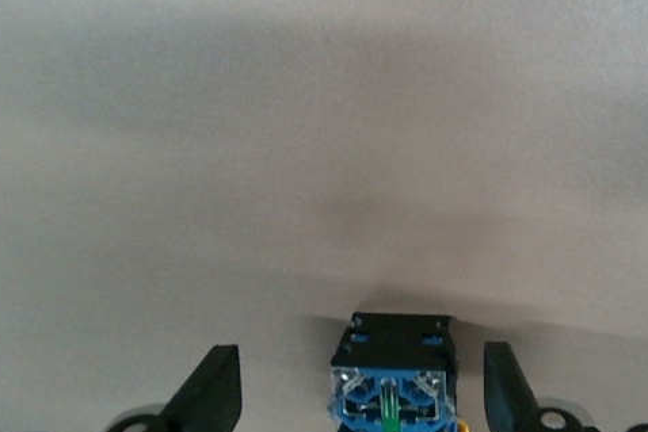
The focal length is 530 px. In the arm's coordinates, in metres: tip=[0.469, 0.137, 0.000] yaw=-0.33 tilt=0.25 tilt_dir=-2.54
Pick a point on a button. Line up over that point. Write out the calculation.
Button: at (392, 404)
Where the gripper would land: (363, 364)
Offset right in the image ≈ 0.012 m
Offset up in the image ≈ 0.001 m
Image right, in the arm's axes = (cos(yaw), sin(yaw)) = (cos(-0.33), sin(-0.33)) = (0.946, -0.324)
Image up, in the arm's axes = (-sin(yaw), cos(yaw)) = (0.324, 0.946)
Move = offset right * image right + offset up * image up = 0.012 * (0.946, -0.324) + 0.001 * (0.324, 0.946) = (0.012, -0.003) m
New position = tip + move = (0.469, 0.137) + (0.012, -0.003) = (0.481, 0.134) m
Length of the move = sqrt(0.012^2 + (-0.003)^2) = 0.012 m
Lined up before the move (within 0.02 m)? 0.012 < 0.02, so yes
